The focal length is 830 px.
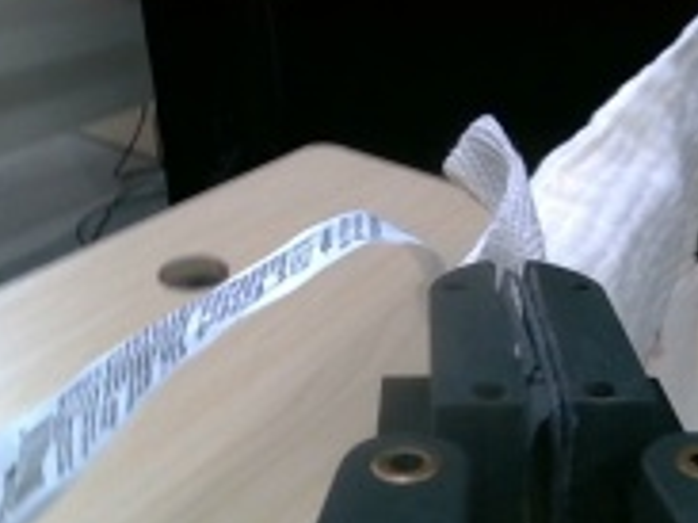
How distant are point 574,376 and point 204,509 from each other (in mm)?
357

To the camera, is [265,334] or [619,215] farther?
[265,334]

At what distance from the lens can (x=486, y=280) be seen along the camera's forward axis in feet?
0.363

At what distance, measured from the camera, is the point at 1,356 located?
0.508 metres

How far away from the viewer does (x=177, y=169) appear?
157.1 cm

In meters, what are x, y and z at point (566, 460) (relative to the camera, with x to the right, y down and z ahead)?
(0.021, 0.019, 0.077)

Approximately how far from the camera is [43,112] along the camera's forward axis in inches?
69.22

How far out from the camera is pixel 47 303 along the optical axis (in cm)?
55.6

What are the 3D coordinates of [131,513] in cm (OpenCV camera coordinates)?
(-10.3, 12.1, 40.4)

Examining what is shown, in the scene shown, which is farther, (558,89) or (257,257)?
(558,89)

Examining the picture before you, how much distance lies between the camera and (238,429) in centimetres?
45.6

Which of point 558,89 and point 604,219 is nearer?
point 604,219

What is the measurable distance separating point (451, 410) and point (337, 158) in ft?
2.309

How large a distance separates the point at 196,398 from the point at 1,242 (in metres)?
1.507

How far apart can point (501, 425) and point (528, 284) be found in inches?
1.48

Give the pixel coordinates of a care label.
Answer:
[177,341]

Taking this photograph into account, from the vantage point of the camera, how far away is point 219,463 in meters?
0.433

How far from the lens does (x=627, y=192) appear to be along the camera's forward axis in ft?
0.571
